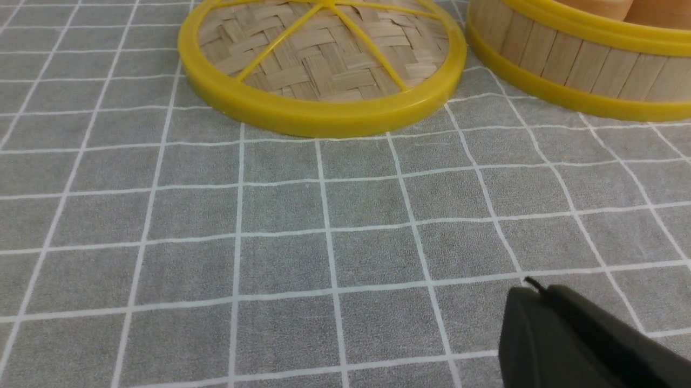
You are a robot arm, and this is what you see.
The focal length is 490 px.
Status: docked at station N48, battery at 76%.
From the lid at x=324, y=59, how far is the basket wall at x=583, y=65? 17 centimeters
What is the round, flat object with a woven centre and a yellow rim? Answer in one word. Lid
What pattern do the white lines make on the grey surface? A grid of squares
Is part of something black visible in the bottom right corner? Yes, it is.
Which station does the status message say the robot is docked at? The robot is docked at station N48.
